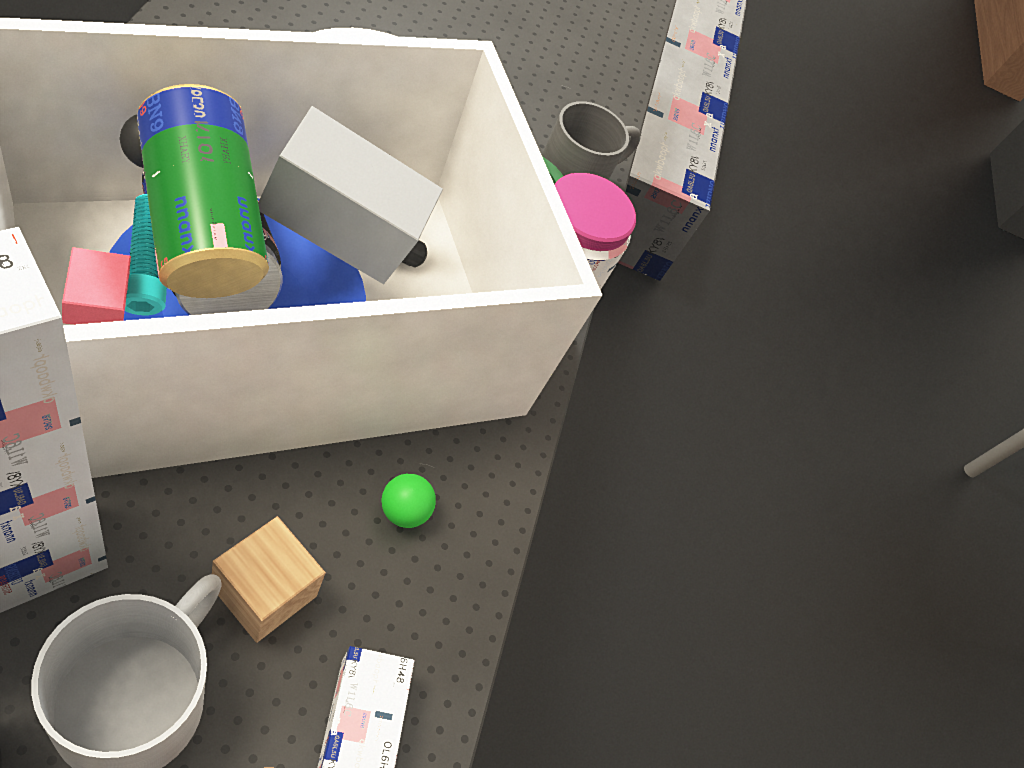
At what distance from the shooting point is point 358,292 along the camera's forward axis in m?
0.73

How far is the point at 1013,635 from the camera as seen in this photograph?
159.0cm

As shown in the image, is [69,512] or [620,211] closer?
[69,512]

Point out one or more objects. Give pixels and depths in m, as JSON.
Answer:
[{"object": "cube", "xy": [267, 578], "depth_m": 0.565}, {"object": "can", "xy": [201, 192], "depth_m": 0.535}]

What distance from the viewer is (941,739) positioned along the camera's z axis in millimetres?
1433

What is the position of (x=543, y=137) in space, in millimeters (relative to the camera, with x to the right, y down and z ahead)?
(34, -264, 949)

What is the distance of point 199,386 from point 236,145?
0.507 feet

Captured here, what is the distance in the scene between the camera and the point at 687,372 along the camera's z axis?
5.526 ft

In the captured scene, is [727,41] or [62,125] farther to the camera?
[727,41]

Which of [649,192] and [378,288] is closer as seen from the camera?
[378,288]

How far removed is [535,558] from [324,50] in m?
0.90

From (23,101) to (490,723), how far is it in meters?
0.95

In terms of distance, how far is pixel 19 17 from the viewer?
1645 mm

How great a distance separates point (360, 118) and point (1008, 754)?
4.739 ft

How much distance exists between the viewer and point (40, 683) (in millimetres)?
480

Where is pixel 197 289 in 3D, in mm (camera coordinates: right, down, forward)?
(-200, -60, 563)

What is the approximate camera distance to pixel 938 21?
278.2 centimetres

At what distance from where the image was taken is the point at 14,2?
5.447 ft
